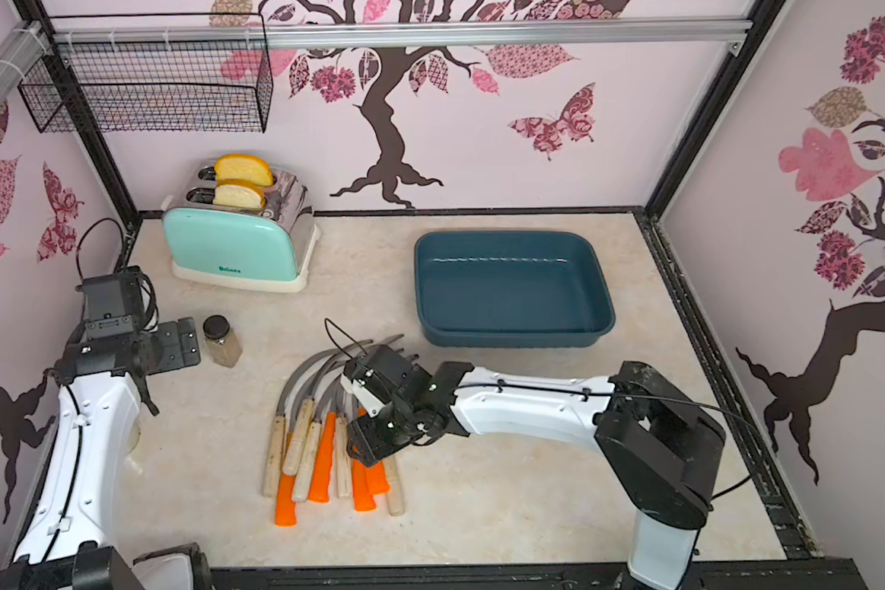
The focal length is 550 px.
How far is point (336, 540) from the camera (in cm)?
81.3
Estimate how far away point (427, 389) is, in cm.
66.2
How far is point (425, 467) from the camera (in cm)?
88.4
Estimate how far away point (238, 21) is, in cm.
94.0
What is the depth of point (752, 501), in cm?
84.4
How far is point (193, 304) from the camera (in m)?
1.096
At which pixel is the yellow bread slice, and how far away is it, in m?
(245, 168), 1.027 m
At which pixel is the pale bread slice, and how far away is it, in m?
(229, 194), 0.996 m
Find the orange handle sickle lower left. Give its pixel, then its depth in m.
(286, 502), 0.831 m
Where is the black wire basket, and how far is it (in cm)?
(77, 88), 99.4 cm
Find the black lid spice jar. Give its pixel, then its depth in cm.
(226, 351), 95.7 cm
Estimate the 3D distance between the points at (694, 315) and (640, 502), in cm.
74.8
